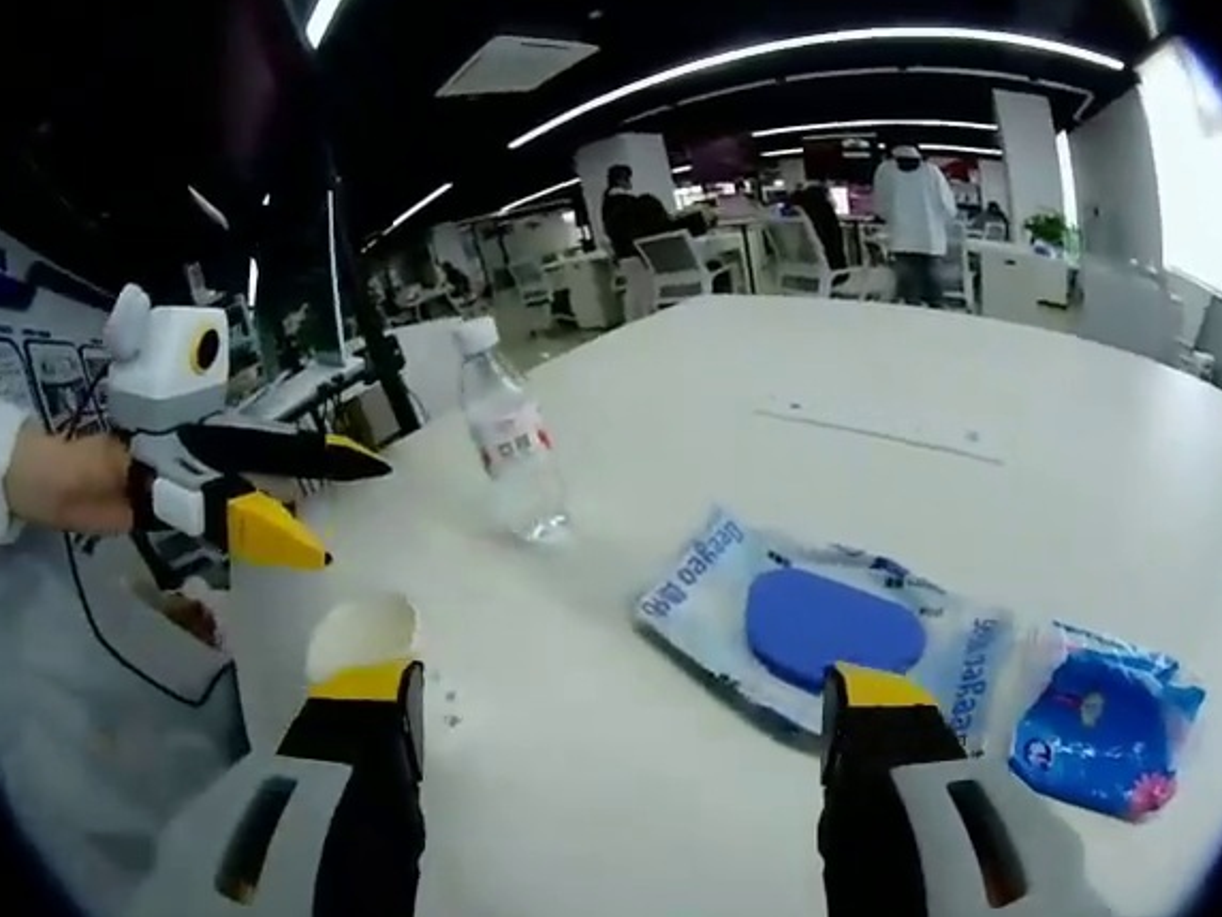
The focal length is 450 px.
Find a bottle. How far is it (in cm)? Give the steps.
Location: (509, 432)
Edges: (474, 440), (541, 419)
Size in pixels = √((541 − 474)² + (440 − 419)²) = 70 px
Actual size ≈ 5.2 cm
Distance from the camera = focal length × actual size / size in pixels = 450 × 5.2 / 70 = 33.4 cm
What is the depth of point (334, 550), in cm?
41.1
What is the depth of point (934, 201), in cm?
167.2
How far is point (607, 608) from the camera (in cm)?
28.2
